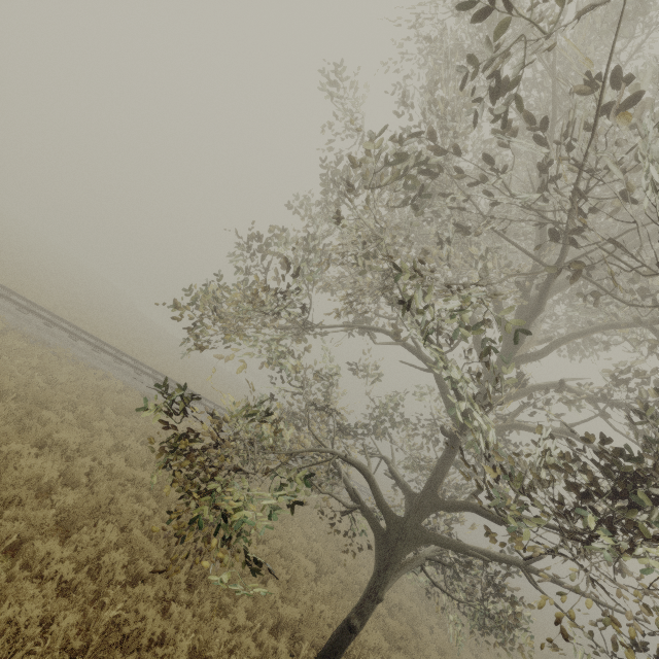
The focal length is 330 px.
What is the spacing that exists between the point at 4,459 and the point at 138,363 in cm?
1234

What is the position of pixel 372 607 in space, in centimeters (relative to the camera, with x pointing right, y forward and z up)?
(92, 709, -597)

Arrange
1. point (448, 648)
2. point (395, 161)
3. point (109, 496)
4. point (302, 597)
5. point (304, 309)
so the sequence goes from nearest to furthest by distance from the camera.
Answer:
1. point (395, 161)
2. point (304, 309)
3. point (109, 496)
4. point (302, 597)
5. point (448, 648)

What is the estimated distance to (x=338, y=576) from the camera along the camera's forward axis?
11867 millimetres

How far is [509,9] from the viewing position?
2783mm

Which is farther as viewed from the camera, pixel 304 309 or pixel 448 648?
pixel 448 648

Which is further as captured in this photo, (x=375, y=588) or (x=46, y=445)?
(x=46, y=445)

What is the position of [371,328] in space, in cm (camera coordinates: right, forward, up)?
(111, 878, 1)

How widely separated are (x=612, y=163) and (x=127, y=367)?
19.3 metres

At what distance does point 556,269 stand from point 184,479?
23.9 ft

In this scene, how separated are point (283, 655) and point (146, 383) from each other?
1367 cm

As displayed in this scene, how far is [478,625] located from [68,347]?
18362mm

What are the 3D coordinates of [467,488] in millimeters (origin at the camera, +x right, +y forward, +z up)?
(4745, 11289, -5451)

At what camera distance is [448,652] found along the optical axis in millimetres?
11297

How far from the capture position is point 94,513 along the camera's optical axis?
24.2ft

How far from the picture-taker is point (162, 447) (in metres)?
6.21

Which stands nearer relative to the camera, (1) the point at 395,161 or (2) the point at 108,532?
(1) the point at 395,161

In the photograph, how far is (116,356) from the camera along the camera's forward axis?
1672cm

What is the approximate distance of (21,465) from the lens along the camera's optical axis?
6766 mm

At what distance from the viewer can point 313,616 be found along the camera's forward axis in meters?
8.25

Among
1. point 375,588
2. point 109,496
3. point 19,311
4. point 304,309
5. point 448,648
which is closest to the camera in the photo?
point 304,309

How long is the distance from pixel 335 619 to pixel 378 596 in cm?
314
